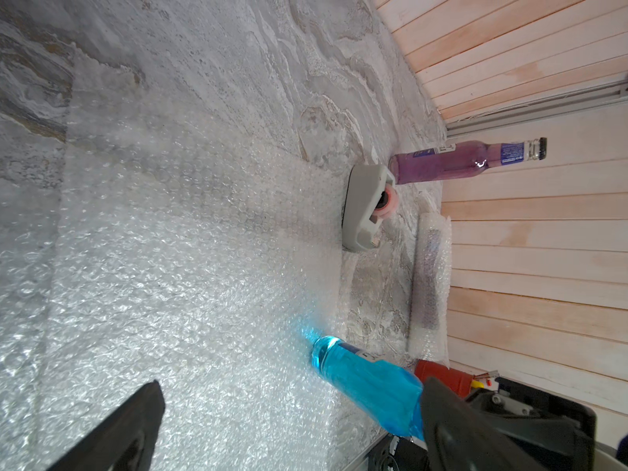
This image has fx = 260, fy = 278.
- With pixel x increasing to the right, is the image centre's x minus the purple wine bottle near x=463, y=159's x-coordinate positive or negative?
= negative
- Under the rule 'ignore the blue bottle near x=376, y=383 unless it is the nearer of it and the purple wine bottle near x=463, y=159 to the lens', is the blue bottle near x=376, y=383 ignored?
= no
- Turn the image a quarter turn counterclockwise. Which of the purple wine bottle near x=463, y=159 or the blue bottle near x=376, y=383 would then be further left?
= the purple wine bottle
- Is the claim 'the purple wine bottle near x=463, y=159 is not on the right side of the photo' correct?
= no
